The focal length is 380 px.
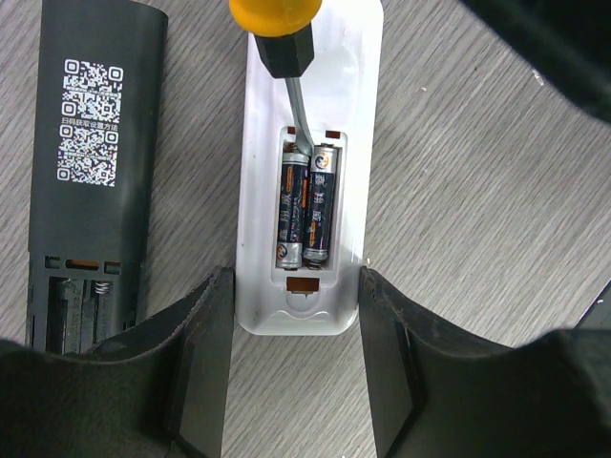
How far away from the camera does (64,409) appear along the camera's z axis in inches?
1.71

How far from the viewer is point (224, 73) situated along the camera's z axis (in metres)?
0.145

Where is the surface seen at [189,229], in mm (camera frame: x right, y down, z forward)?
(-47, -1, 149)

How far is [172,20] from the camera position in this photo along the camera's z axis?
0.140 meters

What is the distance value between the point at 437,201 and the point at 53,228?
0.150 metres

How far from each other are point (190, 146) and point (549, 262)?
0.171 meters

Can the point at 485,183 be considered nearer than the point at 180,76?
No

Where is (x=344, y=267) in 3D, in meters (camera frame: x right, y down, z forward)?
(0.014, 0.014, 0.144)

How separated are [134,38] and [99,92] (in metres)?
0.021

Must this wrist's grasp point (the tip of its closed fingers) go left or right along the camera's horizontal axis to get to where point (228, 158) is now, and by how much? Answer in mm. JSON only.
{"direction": "left", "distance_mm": 27}

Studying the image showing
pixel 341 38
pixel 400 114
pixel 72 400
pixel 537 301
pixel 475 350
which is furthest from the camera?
pixel 537 301

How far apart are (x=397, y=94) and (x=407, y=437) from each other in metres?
0.128

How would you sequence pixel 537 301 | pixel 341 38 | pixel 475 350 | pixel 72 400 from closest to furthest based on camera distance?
pixel 72 400 < pixel 475 350 < pixel 341 38 < pixel 537 301

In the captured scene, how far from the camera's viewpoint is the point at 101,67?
0.124 m

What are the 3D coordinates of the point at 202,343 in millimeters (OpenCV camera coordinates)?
(-25, 27, 90)

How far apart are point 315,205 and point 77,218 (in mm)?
84

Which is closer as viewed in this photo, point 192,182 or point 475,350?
point 475,350

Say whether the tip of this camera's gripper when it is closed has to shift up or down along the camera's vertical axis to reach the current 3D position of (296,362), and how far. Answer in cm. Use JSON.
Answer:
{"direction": "down", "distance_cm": 3.9}

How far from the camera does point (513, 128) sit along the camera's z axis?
16.6cm

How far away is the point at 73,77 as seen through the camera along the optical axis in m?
0.123

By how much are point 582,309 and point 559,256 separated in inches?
1.23

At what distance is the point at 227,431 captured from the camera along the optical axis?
161mm

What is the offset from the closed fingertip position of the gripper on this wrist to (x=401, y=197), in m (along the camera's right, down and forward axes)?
(0.044, -0.033, 0.012)

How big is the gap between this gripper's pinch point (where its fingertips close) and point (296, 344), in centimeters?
3.3

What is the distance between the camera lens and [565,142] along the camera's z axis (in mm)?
171

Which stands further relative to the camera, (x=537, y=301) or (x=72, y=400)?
(x=537, y=301)

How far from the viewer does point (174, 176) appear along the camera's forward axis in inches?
5.75
